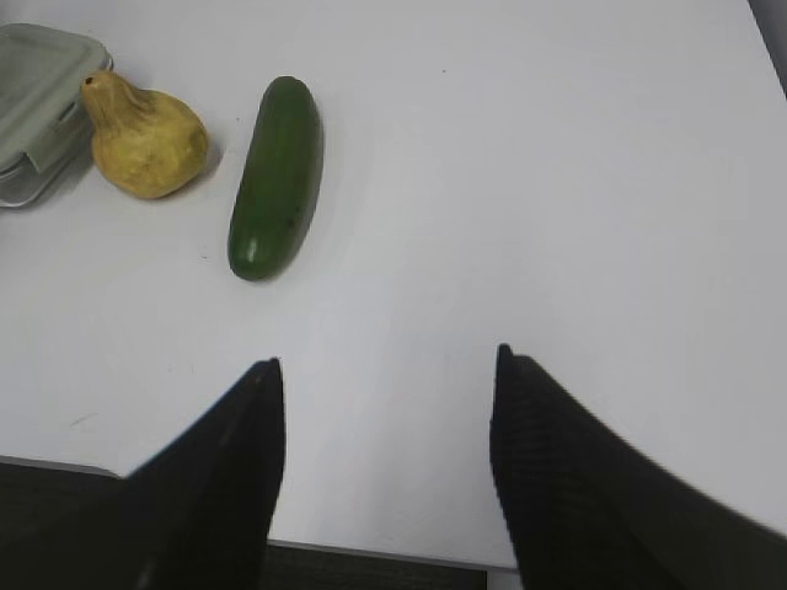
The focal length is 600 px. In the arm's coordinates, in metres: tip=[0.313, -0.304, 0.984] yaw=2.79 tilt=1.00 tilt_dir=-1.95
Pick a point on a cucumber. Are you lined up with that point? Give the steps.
Cucumber: at (279, 183)
Spot straight below the gripper: (369, 560)
Error right in the picture ≈ -0.060 m
Error up in the picture ≈ 0.222 m
Picture right, in the arm's axes = (cos(yaw), sin(yaw)) = (cos(2.79), sin(2.79)) = (-0.939, 0.344)
Picture up, in the arm's axes = (-sin(yaw), cos(yaw)) = (-0.344, -0.939)
Move = error right × picture right + error up × picture up = -0.060 × (-0.939, 0.344) + 0.222 × (-0.344, -0.939) = (-0.020, -0.229) m
Target = tip + move = (0.313, -0.304) + (-0.020, -0.229) = (0.293, -0.533) m
Distance to move = √((-0.020)² + (-0.229)²) = 0.230 m
Lined up (within 0.02 m)? 0.230 ≥ 0.02, so no
